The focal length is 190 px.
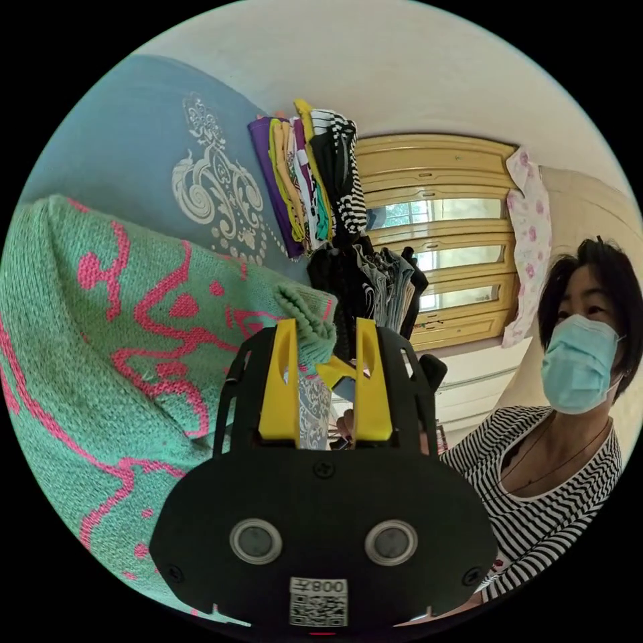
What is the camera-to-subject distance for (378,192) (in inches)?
43.80

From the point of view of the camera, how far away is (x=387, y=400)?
73 mm

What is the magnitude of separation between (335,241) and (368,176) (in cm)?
104.4

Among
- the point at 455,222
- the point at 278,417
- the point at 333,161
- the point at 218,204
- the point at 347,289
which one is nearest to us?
the point at 278,417

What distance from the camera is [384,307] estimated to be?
2.127 ft

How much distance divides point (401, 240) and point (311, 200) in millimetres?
1190

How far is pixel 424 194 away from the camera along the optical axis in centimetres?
102.8

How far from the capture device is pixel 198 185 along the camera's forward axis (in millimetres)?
180

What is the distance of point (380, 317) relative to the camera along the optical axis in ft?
2.207

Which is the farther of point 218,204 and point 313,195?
point 313,195

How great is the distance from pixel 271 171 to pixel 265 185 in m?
0.040

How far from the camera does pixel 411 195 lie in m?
1.065

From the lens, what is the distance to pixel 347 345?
714 mm

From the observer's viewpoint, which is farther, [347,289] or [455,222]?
[455,222]

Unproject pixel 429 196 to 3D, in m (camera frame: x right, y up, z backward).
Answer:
(0.752, 0.939, -1.025)

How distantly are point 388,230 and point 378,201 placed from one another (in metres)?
0.251

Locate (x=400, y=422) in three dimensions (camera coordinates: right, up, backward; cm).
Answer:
(2.9, -3.7, -6.4)

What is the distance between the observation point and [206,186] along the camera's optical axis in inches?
7.70

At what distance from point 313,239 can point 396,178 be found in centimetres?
110.2

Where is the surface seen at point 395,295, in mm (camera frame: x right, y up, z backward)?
(245, 111, -618)

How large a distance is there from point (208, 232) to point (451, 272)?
1788 mm

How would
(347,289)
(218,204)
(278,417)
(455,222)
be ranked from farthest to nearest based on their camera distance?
(455,222)
(347,289)
(218,204)
(278,417)

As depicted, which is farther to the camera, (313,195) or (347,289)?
(347,289)
